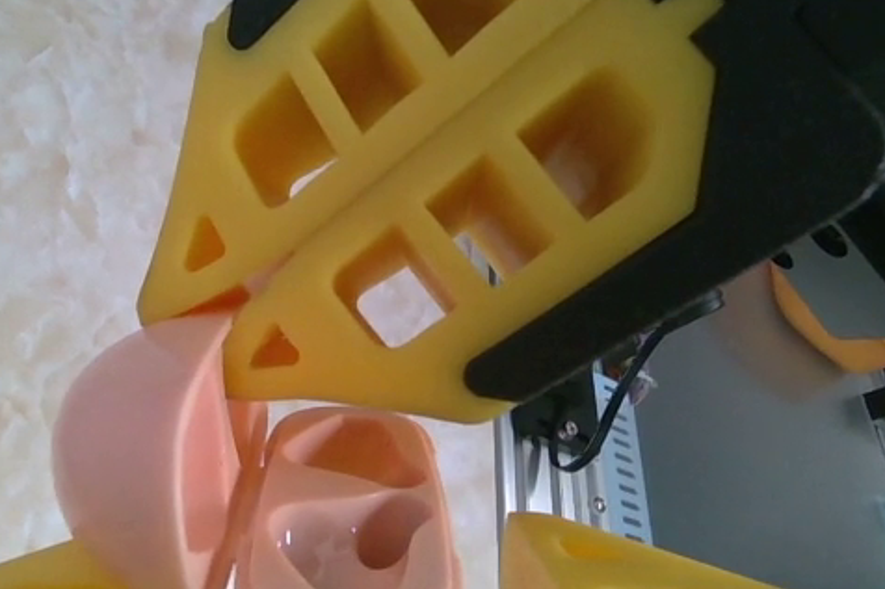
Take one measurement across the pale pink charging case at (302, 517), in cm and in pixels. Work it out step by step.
True size ~ 3.6 cm
Endpoints: (67, 517), (447, 517)
Size in pixels = 447 - 67 = 380 px
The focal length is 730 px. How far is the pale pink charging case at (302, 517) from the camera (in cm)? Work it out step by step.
Depth = focal length * true size / size in pixels = 730 * 3.6 / 380 = 6.9 cm
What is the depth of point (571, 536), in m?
0.080
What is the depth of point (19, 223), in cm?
34.6
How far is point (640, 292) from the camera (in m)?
0.063
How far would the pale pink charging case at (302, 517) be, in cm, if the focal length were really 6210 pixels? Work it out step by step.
Depth = focal length * true size / size in pixels = 6210 * 3.6 / 380 = 58.8 cm
